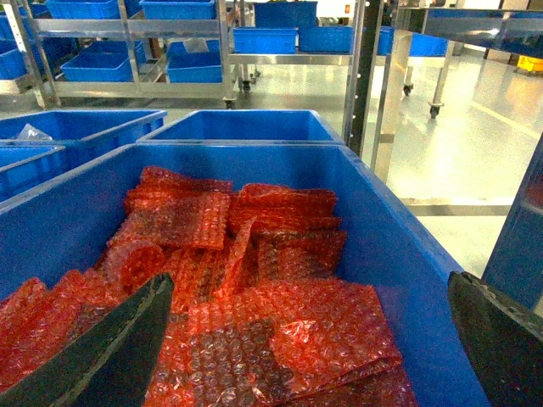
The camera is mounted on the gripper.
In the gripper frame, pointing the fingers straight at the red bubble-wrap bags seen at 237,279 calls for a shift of 5 cm left and 15 cm down.
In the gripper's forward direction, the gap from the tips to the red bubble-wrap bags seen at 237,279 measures 18 cm.
